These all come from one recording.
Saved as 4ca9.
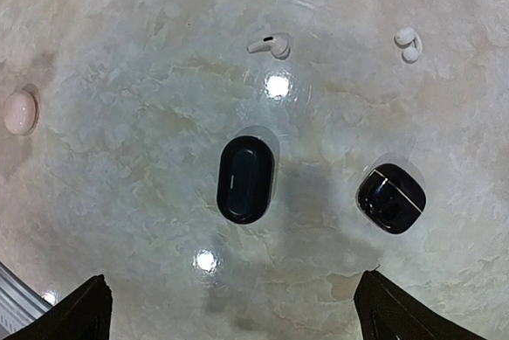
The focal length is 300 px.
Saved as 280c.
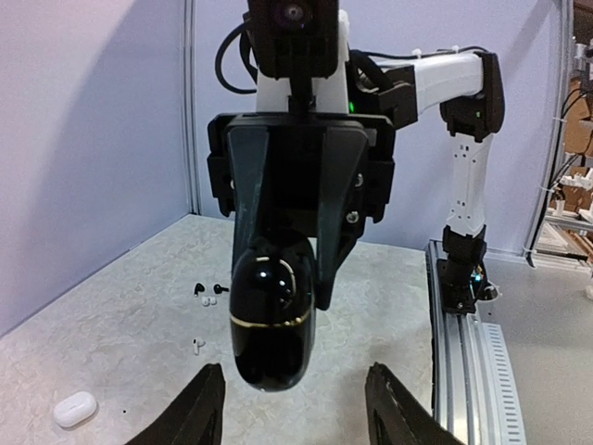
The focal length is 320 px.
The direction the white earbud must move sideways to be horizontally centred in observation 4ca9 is left.
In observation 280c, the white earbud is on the left.
